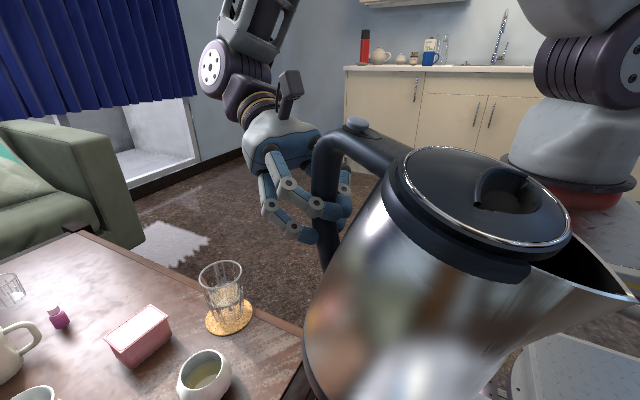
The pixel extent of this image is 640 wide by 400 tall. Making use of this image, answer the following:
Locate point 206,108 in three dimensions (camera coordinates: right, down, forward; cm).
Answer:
(-104.6, -84.3, 253.3)

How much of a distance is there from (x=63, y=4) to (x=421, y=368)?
227.5 centimetres

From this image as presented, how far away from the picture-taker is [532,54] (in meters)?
2.10

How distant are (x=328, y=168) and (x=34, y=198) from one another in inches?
54.03

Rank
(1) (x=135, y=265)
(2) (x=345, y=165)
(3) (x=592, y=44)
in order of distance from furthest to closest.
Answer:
1. (1) (x=135, y=265)
2. (3) (x=592, y=44)
3. (2) (x=345, y=165)

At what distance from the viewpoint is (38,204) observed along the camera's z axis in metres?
1.02

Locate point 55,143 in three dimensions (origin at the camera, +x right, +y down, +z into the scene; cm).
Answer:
(-99.7, -21.3, 103.6)

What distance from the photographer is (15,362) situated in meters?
0.49

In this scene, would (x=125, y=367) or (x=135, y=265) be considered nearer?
(x=125, y=367)

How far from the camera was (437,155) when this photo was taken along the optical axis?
0.17 meters

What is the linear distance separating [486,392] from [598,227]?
0.73 meters

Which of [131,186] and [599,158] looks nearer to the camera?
[599,158]

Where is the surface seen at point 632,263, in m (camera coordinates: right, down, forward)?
(0.346, 0.070, 0.304)

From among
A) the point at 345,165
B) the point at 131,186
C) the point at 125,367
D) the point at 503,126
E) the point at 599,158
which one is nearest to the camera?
the point at 345,165

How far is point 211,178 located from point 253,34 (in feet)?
7.67

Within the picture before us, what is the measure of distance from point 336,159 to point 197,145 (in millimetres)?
2600

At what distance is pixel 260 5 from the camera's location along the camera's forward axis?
1.091ft

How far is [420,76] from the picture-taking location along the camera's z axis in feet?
6.55

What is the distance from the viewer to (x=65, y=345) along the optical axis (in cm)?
54.6

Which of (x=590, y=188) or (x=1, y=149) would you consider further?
(x=1, y=149)

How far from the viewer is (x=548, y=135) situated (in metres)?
0.41

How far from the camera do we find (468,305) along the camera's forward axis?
134mm

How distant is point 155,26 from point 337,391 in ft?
8.03
